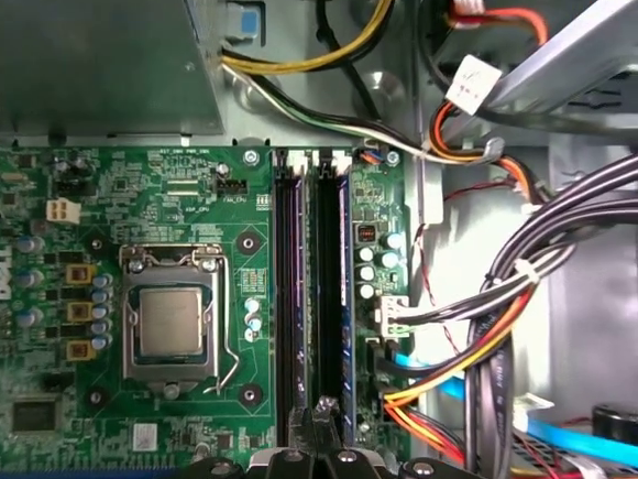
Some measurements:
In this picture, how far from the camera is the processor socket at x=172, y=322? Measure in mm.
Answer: 211 mm
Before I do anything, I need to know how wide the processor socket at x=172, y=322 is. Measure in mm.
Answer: 30 mm
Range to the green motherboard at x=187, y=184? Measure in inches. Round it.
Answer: 9 in
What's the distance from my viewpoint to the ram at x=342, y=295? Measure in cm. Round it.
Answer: 20 cm
